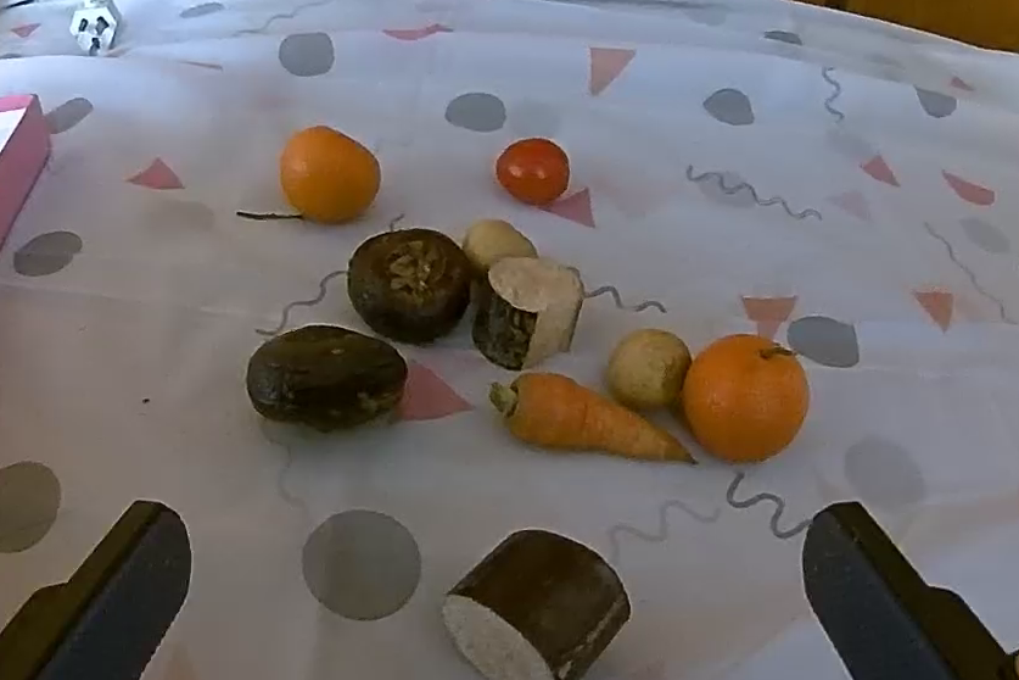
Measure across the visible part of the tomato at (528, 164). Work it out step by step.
Physical size ~ 3.1 cm
Edges: (509, 146), (561, 197)
Size in pixels = sqrt((561 - 509)**2 + (197 - 146)**2) = 73 px
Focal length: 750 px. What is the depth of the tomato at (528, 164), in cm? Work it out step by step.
Depth = focal length * physical size / size in pixels = 750 * 3.1 / 73 = 31.8 cm
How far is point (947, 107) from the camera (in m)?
0.385
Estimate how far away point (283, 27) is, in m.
0.436
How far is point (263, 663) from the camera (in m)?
0.157
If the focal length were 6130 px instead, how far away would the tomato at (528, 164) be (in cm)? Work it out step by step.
Depth = focal length * physical size / size in pixels = 6130 * 3.1 / 73 = 260.3 cm
